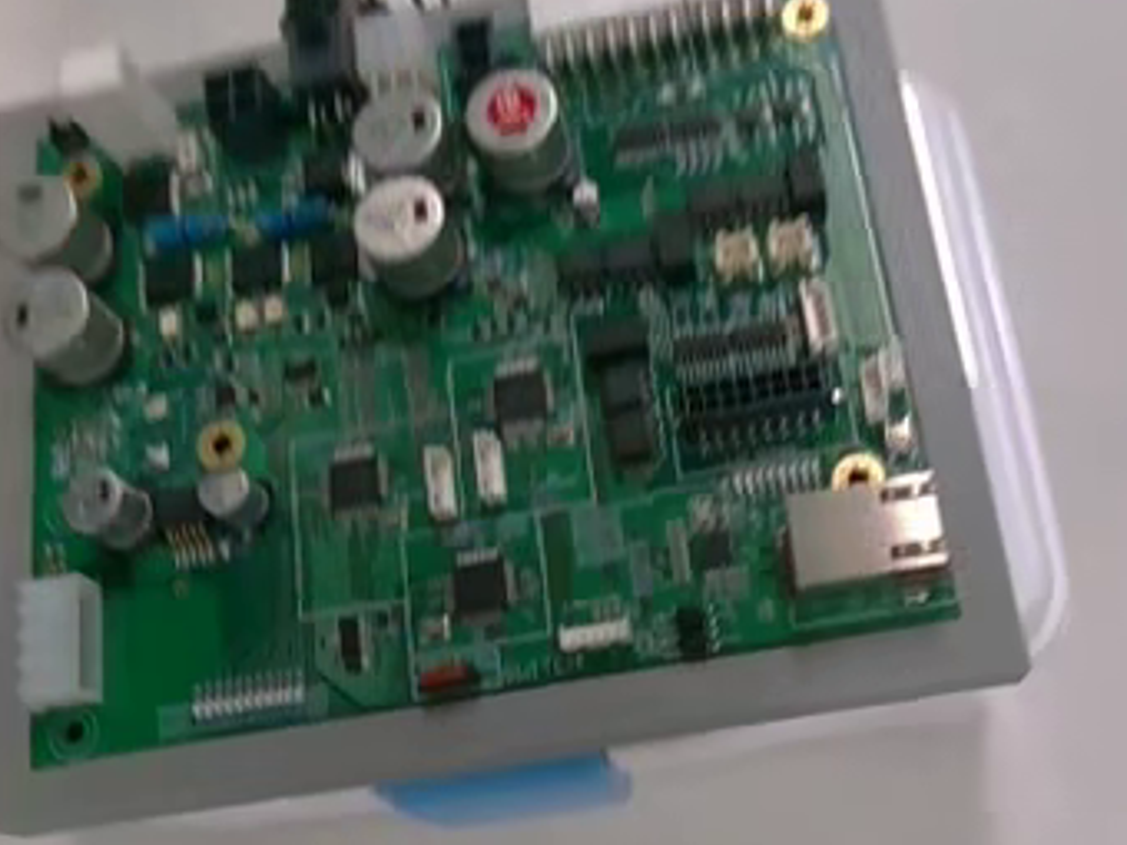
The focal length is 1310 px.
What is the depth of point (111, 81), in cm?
25.1
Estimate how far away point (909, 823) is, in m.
0.357
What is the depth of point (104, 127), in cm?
26.2
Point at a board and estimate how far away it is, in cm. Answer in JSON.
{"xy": [667, 376], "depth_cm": 24.1}
